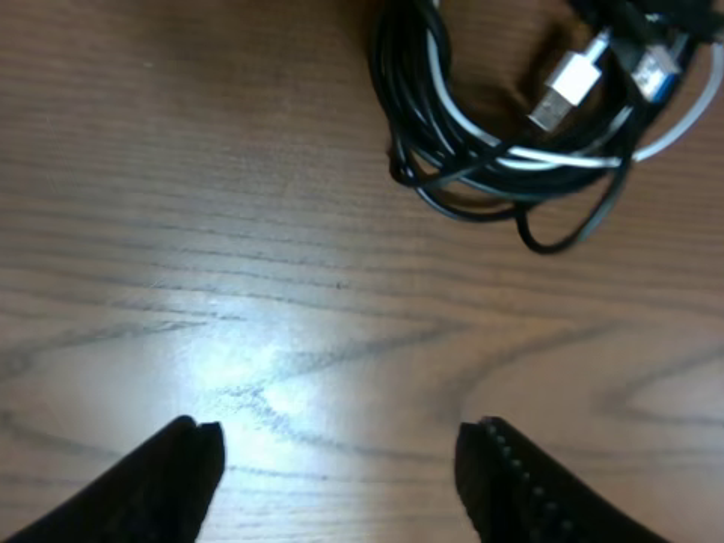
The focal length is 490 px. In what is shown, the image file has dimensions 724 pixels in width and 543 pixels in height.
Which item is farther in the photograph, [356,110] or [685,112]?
[685,112]

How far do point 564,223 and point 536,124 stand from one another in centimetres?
5.4

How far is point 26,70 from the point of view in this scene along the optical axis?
0.158m

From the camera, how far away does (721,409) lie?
0.287 metres

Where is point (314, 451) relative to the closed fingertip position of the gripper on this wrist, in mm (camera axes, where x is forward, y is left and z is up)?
(139, 18, -53)

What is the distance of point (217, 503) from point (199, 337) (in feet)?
0.290

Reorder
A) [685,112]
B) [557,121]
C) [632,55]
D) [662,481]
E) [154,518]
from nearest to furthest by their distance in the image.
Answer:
1. [154,518]
2. [632,55]
3. [557,121]
4. [685,112]
5. [662,481]

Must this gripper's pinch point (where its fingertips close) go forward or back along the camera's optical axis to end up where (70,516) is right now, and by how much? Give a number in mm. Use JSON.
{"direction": "back", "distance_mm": 38}

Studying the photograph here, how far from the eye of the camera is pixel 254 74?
0.175m

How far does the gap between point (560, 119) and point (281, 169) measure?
107mm

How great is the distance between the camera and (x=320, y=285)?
20.7cm

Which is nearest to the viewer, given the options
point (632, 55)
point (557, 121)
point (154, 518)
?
point (154, 518)

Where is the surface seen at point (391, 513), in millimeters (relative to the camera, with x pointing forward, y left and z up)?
(257, -15, -127)

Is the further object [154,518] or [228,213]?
[228,213]

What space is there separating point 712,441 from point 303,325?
257mm

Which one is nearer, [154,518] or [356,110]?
[154,518]

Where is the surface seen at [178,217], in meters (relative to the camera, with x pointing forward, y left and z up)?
(0.185, 0.071, 0.021)

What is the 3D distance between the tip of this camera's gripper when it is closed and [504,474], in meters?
0.032

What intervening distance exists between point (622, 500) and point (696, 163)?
0.640 ft

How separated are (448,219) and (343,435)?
0.113m

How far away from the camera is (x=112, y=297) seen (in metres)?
0.189

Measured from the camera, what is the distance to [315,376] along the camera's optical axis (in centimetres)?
22.1

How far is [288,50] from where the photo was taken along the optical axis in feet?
0.575

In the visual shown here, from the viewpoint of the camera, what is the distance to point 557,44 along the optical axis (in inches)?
7.74

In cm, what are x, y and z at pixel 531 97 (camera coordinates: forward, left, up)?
(20.1, -6.9, 7.1)

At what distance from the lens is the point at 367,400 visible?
0.231m

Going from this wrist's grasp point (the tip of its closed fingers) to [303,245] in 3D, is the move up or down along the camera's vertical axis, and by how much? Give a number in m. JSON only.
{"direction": "up", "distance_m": 0.045}
